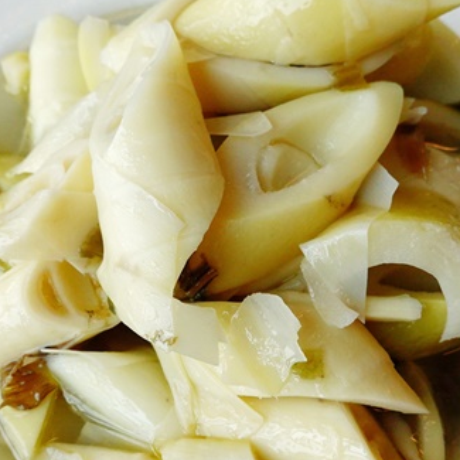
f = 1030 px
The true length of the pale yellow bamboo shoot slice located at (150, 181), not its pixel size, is 0.07 m.
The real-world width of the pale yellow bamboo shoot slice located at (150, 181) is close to 0.03 m.
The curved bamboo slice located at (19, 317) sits 0.23 m from the camera.
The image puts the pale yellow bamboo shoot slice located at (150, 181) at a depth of 0.21 m.
